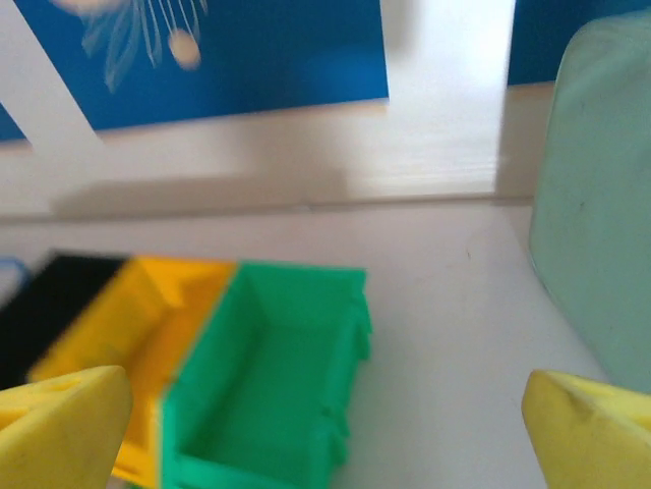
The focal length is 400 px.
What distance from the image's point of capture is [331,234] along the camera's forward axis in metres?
0.497

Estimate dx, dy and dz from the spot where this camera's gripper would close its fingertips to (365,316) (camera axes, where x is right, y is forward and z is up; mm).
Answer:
(31, 218, -22)

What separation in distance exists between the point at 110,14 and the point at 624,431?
1.849ft

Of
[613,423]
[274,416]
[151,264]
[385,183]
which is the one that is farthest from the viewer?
[385,183]

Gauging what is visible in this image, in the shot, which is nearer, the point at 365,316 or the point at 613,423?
the point at 613,423

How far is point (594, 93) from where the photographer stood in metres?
0.247

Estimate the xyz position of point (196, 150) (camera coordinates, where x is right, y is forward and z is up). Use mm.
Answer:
(-175, 550, 130)

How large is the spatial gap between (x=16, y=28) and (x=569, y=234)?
644mm

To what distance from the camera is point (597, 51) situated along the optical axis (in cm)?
23.8

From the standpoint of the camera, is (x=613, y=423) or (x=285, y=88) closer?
(x=613, y=423)

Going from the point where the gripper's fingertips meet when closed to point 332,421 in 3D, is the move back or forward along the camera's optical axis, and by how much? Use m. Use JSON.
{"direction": "forward", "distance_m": 0.149}

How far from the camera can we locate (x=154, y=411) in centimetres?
27.4

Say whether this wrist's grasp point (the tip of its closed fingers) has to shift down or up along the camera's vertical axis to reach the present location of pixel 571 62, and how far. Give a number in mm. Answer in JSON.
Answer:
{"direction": "up", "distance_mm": 154}

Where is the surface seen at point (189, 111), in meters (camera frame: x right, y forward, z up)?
(-0.172, 0.511, 0.170)

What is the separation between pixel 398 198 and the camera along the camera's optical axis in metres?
0.533

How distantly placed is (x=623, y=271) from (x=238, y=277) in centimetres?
28.6

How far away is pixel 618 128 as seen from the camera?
9.20 inches

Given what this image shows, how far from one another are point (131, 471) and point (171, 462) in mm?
42

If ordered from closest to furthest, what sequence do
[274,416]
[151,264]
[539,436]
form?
1. [539,436]
2. [274,416]
3. [151,264]

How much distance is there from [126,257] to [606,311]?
42.2cm

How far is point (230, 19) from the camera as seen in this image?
16.81 inches

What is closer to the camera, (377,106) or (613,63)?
(613,63)

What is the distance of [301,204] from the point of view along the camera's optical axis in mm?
574

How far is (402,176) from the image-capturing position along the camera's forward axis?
51.2cm

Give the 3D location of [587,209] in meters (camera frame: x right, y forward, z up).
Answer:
(0.186, 0.280, 0.025)

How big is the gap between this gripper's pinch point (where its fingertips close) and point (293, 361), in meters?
0.285

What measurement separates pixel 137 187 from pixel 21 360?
0.974 feet
